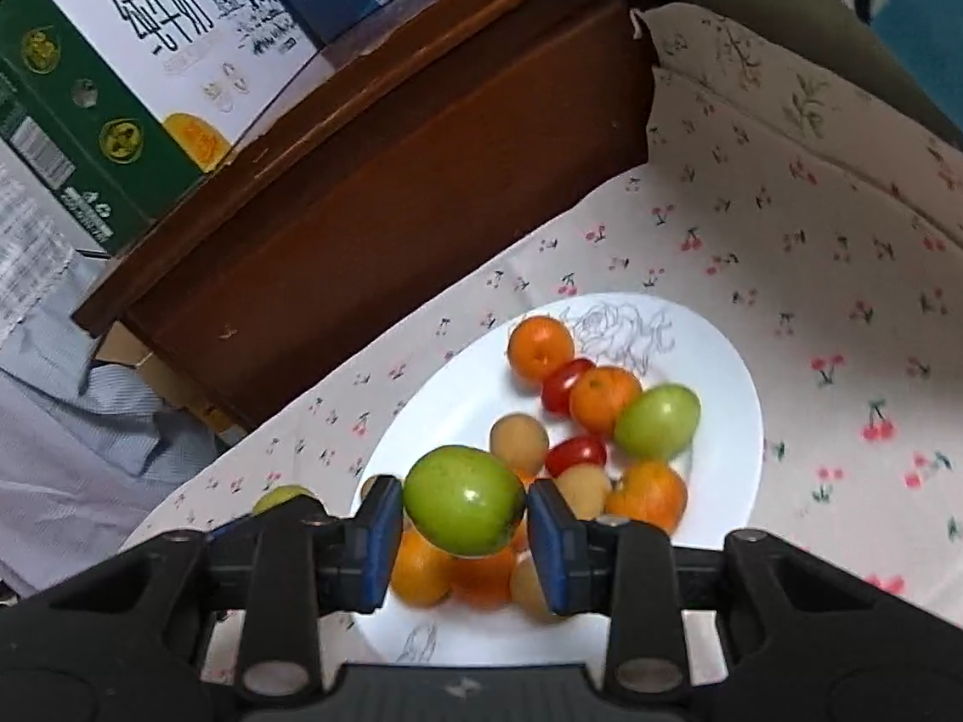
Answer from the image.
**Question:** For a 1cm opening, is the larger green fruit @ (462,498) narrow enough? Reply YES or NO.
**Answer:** NO

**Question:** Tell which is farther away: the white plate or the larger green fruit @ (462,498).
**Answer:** the white plate

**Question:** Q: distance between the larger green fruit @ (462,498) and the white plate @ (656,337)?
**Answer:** 16.9cm

